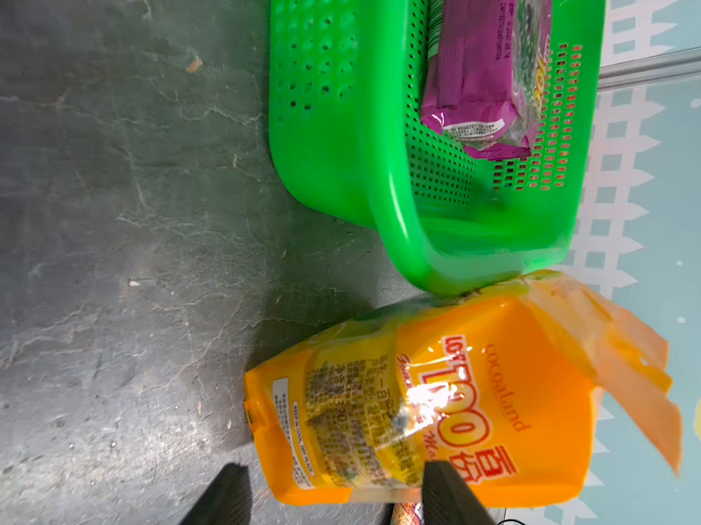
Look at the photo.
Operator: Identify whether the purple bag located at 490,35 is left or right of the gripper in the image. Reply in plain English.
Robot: Should be right.
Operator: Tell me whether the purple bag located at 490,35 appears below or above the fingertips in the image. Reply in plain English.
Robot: In the image, the purple bag located at 490,35 is above the fingertips.
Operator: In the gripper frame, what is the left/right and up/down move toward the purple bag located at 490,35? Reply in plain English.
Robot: You'd move 112 mm right and 122 mm up.
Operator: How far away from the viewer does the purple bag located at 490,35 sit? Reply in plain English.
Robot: It's about 248 mm away.
